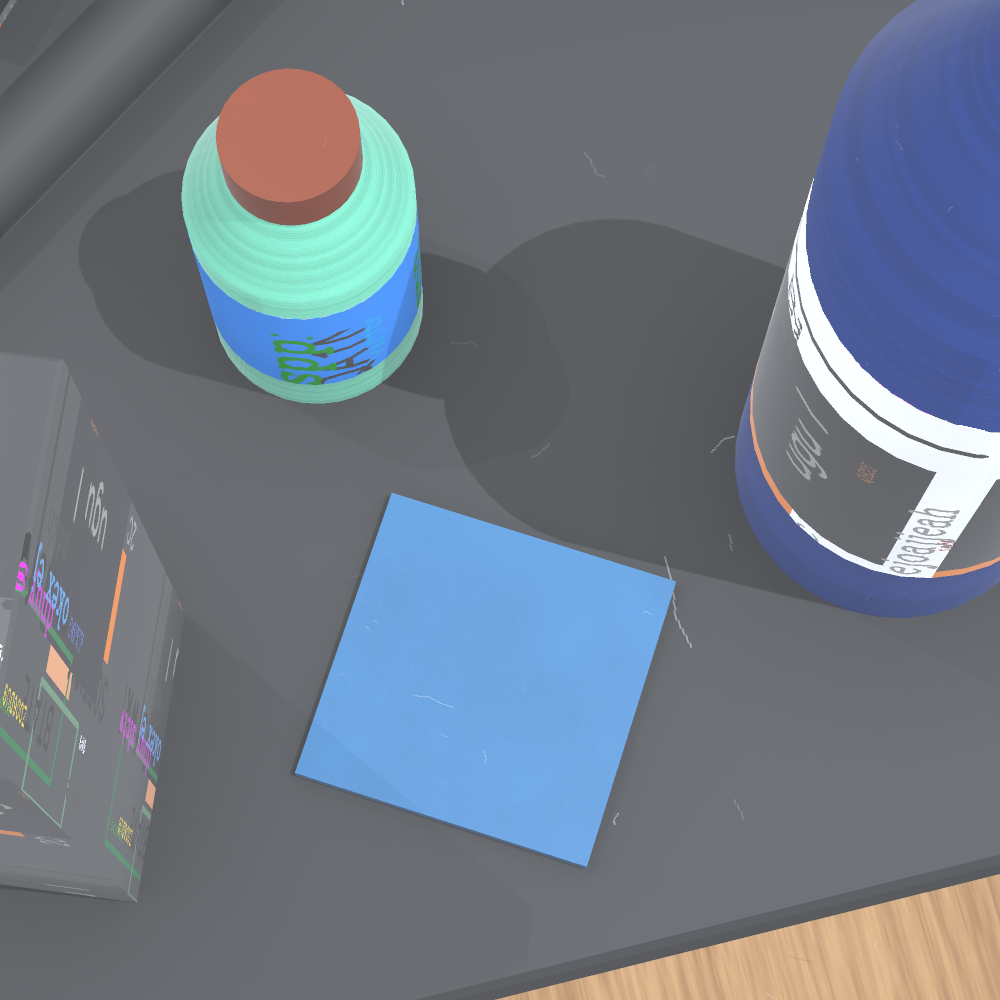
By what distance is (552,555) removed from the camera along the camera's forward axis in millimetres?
636

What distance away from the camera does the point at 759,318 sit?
0.656 metres

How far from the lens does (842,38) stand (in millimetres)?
676

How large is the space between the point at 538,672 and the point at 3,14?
0.215 meters

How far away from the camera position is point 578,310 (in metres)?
0.657

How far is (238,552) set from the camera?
25.19 inches

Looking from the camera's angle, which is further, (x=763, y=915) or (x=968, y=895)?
(x=968, y=895)

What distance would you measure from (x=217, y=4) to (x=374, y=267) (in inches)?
4.53

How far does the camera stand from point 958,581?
1.987ft

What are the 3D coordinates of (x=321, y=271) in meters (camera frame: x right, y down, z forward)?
(-0.038, -0.049, 0.576)

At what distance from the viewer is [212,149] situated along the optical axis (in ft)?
1.896

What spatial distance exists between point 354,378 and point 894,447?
16.4cm

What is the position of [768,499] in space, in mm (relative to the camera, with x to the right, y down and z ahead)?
(61, 0, 611)

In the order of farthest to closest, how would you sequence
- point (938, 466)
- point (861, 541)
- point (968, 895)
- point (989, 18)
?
point (968, 895), point (861, 541), point (938, 466), point (989, 18)

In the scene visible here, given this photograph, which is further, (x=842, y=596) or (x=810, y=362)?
(x=842, y=596)

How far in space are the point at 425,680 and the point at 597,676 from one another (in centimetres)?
4.0

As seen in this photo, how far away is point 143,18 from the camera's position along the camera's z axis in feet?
2.133

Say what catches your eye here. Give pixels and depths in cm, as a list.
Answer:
- bottle (306, 237): 56.9 cm
